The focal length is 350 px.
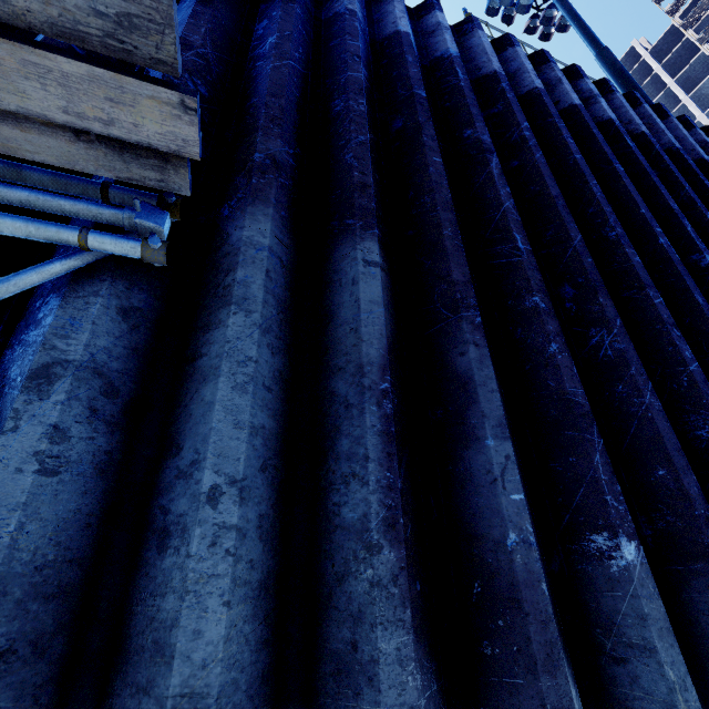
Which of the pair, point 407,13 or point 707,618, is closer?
point 707,618

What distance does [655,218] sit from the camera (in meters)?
3.17

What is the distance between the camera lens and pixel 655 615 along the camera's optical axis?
4.08 ft

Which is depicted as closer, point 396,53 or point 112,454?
point 112,454

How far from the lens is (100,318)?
3.72 ft

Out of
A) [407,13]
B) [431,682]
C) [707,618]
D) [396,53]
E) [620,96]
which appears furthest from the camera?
[620,96]

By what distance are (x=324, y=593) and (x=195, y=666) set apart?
0.37 metres

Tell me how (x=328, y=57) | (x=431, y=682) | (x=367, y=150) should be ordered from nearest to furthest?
(x=431, y=682) → (x=367, y=150) → (x=328, y=57)

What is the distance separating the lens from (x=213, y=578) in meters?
0.90

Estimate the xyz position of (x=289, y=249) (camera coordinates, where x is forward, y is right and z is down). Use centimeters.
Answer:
(163, -30, -48)

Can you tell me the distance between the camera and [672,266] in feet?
8.61

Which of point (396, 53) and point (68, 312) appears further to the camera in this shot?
point (396, 53)

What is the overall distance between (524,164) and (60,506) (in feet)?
11.0

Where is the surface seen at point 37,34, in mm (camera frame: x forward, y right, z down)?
(1844, -1651, -1662)

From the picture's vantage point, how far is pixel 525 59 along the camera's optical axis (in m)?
3.84

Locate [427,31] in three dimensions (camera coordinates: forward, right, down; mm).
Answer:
(3557, 728, -3240)

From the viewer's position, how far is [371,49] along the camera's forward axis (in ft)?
10.0

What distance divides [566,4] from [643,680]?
15.5 meters

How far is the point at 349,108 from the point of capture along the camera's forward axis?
2.21 meters

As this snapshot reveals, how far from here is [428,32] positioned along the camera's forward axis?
3.54 m

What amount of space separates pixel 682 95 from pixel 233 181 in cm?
6898

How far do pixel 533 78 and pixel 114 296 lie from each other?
4.44 metres

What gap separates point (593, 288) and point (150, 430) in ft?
7.86
